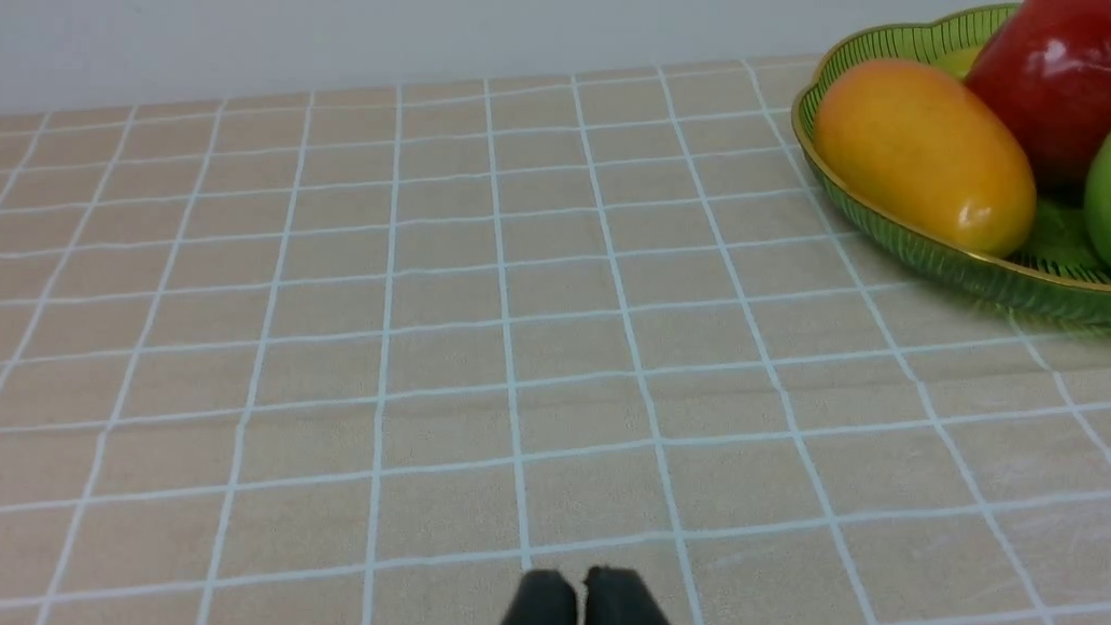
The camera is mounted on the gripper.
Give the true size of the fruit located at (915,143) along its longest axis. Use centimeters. 9.8
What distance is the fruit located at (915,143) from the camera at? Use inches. 14.5
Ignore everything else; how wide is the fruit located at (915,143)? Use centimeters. 5.9
